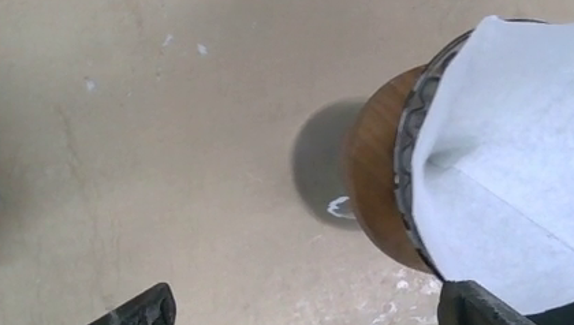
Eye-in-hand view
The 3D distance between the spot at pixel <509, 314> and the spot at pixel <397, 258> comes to 14.9 cm.
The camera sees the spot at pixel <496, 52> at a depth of 20.1 cm.
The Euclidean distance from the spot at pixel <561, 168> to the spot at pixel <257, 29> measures 22.7 cm.
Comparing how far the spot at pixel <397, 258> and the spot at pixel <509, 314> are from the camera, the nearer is the spot at pixel <509, 314>.
